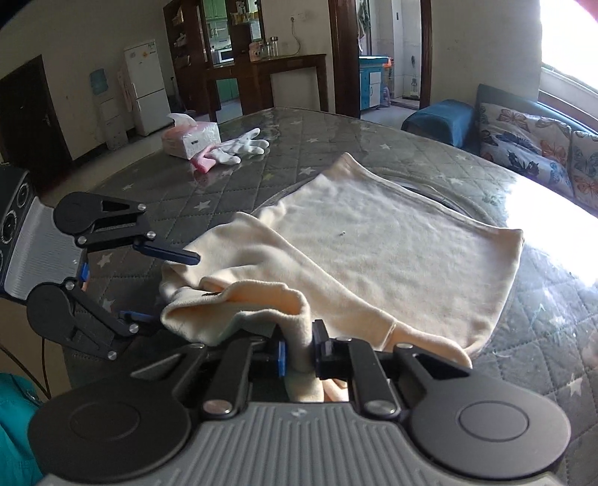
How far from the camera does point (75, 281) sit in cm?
16.3

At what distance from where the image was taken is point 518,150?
3.364ft

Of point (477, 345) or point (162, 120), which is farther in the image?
point (162, 120)

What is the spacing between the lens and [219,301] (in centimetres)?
15.6

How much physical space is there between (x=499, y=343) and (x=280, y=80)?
9.012ft

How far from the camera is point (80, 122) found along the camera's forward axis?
9.072ft

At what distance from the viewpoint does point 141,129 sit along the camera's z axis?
130.82 inches

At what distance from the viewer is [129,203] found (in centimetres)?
21.0

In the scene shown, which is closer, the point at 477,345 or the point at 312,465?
the point at 312,465

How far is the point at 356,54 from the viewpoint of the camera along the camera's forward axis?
1977 millimetres

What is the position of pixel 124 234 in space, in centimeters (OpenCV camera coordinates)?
(-14.4, -2.0, 19.7)

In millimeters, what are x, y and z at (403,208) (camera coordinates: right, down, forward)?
(131, -62, 324)

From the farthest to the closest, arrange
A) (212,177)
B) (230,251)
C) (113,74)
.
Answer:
(113,74) > (212,177) > (230,251)

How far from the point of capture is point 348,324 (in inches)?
8.00

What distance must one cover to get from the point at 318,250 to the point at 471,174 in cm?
31.7

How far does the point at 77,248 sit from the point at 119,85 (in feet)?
14.919

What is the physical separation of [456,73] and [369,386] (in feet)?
6.764

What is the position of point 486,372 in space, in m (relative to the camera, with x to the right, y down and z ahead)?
(0.146, 0.088, 0.165)

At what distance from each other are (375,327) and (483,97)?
1823mm

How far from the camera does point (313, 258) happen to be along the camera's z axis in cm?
27.4

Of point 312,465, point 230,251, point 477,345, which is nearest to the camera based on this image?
point 312,465

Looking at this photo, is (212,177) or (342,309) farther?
(212,177)

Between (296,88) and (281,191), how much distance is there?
2417mm
